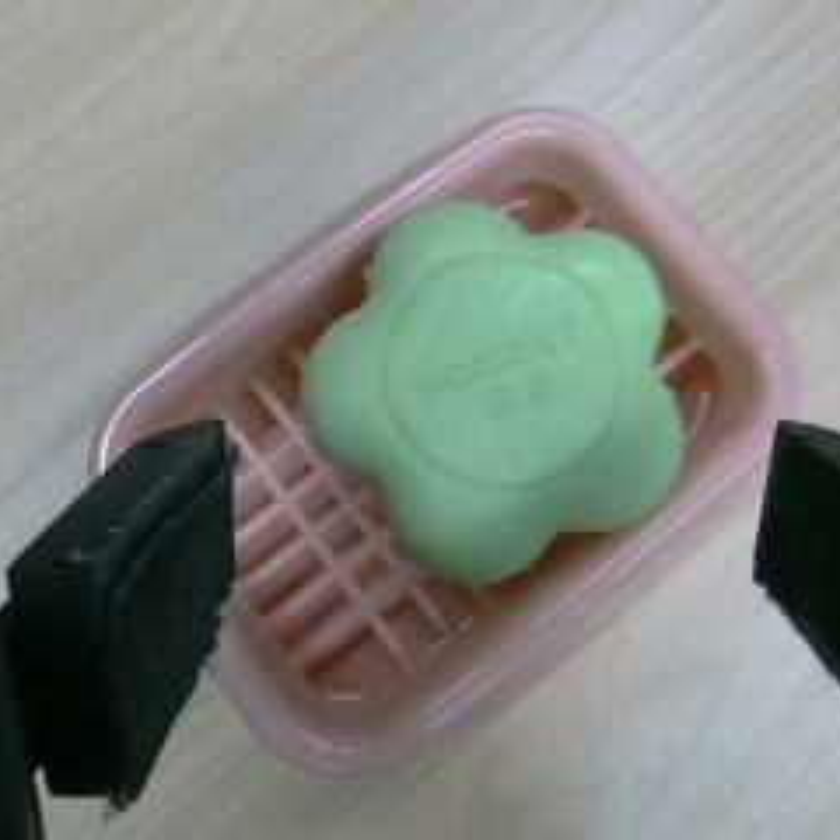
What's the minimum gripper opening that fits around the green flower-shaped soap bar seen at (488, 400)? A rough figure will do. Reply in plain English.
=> For the green flower-shaped soap bar seen at (488, 400), the width is 6 centimetres.
